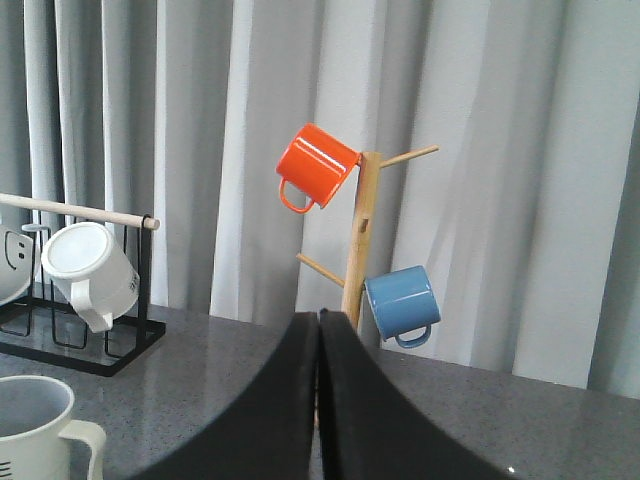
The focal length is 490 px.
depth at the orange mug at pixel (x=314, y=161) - 50.9 cm
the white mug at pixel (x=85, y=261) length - 12.0 cm
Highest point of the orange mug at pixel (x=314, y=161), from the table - 29.9 cm
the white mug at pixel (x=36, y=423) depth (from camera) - 38.8 cm
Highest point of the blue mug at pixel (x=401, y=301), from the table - 16.0 cm
